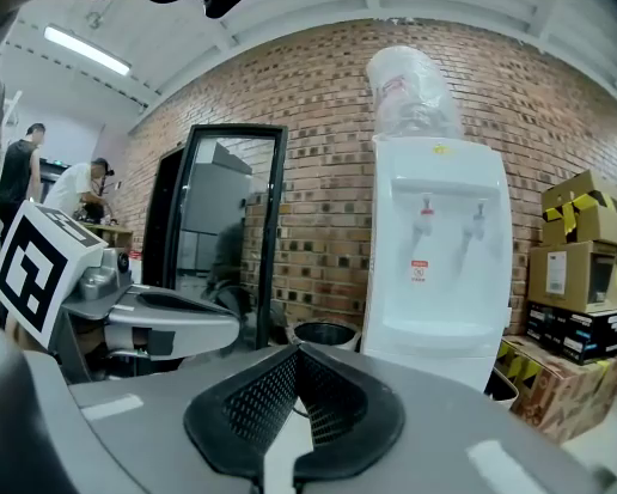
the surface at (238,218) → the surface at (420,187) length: 55.7 centimeters
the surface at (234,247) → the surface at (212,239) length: 8.8 centimeters
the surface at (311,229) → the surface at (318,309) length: 36.7 centimeters
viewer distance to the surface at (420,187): 32.5 centimeters
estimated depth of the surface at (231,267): 63.5 centimeters
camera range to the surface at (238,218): 61.6 centimeters
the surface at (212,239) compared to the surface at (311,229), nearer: the surface at (212,239)
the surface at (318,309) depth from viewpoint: 78.4 centimeters
